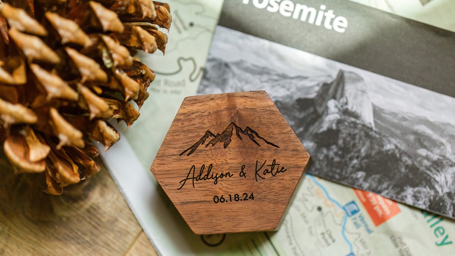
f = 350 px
To fit around the hexagonal wooden ring box, the fingers should spread 6 cm.
